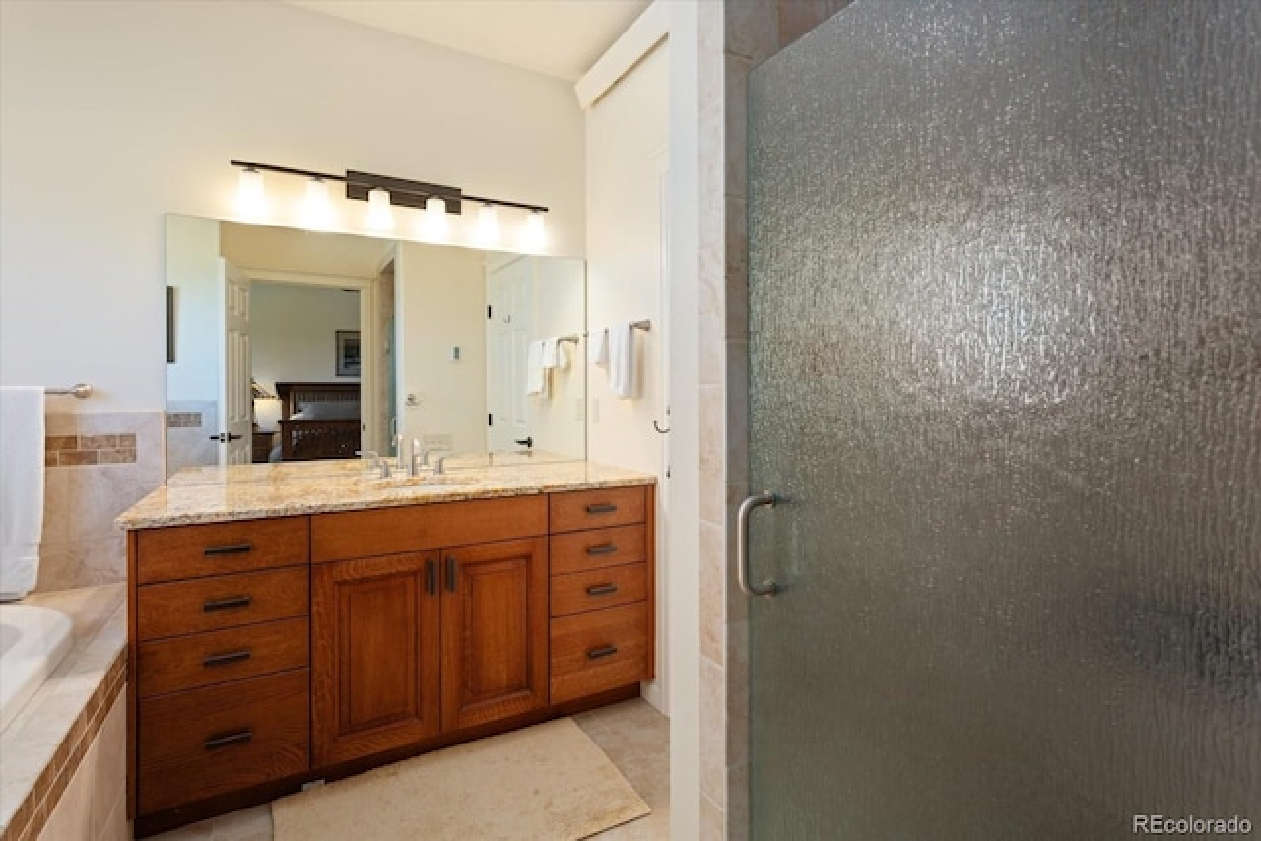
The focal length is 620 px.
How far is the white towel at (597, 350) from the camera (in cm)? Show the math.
Opposite edges: (603, 327), (603, 367)
True size ≈ 18.1 cm
Size in pixels = 367 - 327 = 40 px
Distance = focal length × true size / size in pixels = 620 × 18.1 / 40 = 280.6 cm
